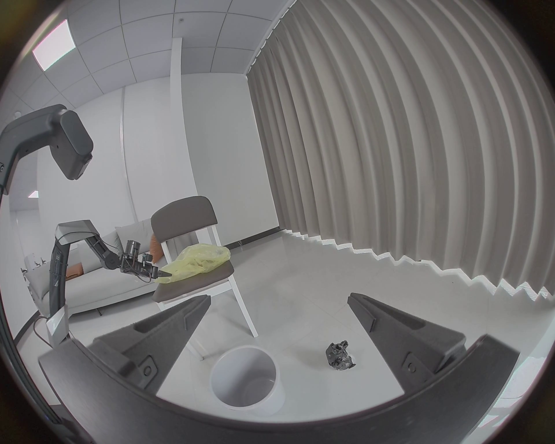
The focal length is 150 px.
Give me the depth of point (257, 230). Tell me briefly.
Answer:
Around 7.8 ft.
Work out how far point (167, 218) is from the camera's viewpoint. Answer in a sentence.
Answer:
It's about 2.5 ft away.
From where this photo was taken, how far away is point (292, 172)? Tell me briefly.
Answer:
6.0 ft from the camera.
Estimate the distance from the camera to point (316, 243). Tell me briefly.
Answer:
Roughly 5.7 ft.
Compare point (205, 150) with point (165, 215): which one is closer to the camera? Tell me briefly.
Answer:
point (165, 215)
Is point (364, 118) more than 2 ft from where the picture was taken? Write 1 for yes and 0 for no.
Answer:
1
